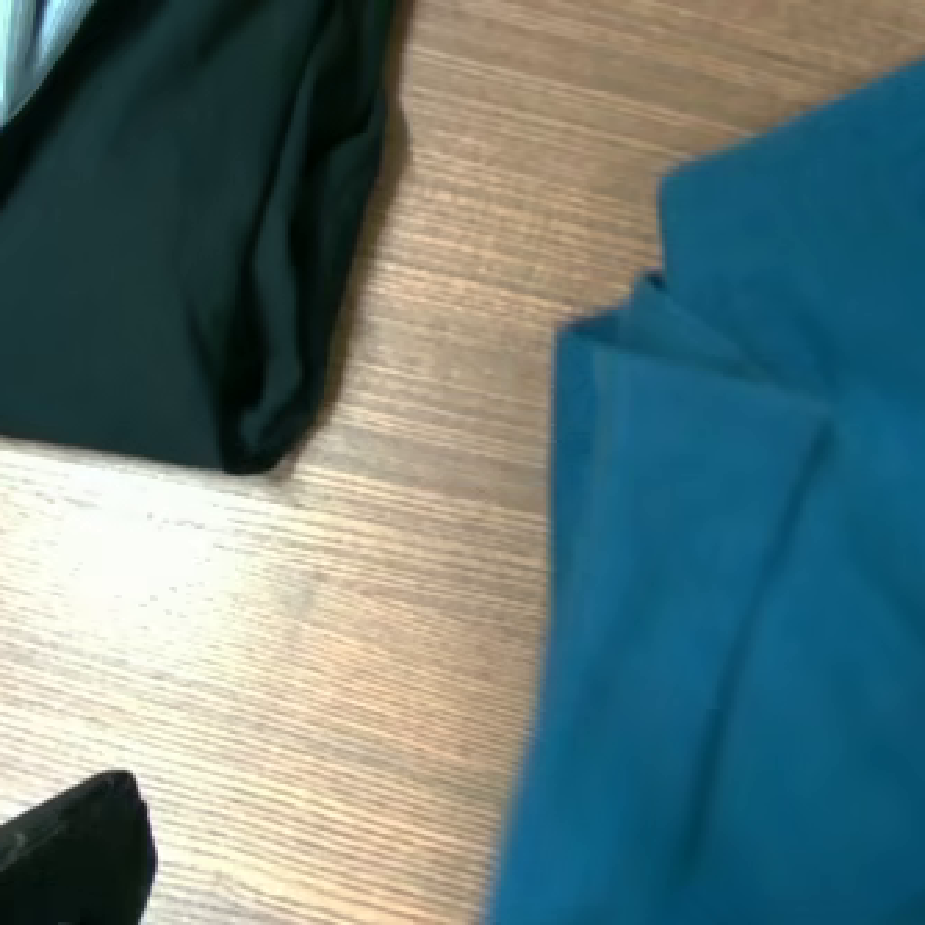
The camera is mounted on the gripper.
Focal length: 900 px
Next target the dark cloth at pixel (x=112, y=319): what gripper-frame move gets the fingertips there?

The dark cloth at pixel (x=112, y=319) is 0.131 m to the left, 0.009 m up and 0.171 m forward.

